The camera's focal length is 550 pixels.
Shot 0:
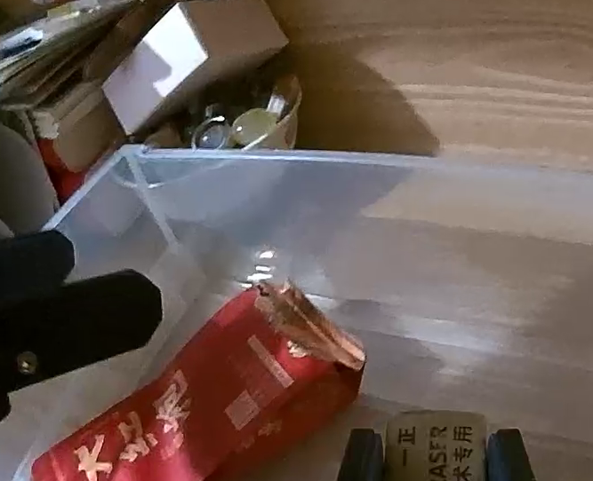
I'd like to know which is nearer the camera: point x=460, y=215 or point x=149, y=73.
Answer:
point x=460, y=215
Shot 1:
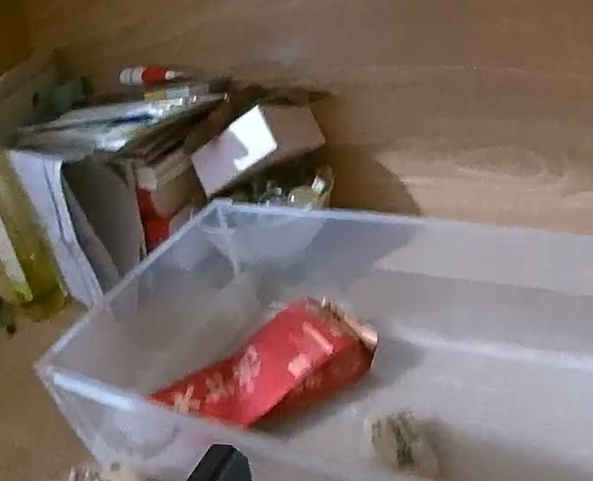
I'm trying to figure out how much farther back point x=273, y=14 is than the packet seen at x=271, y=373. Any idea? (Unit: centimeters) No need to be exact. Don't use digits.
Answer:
eleven centimetres
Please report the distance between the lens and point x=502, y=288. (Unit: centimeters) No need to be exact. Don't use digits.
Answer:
twenty-eight centimetres
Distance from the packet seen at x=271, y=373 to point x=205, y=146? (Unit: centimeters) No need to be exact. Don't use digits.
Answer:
eighteen centimetres
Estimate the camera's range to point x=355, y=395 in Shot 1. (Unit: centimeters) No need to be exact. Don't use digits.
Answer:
twenty-nine centimetres
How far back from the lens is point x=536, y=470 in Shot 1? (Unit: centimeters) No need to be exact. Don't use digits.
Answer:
twenty-two centimetres
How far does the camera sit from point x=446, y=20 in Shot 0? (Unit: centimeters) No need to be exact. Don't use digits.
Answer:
twenty-five centimetres
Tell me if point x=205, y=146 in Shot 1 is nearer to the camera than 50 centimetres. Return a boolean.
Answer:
true
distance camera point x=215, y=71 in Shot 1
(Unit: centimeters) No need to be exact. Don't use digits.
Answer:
forty-five centimetres
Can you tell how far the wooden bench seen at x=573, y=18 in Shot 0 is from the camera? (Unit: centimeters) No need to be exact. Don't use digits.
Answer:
twenty-one centimetres
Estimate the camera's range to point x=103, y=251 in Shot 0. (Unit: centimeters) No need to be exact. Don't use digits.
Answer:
twenty-three centimetres
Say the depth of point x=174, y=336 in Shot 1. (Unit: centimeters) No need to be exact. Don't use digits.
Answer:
thirty-two centimetres
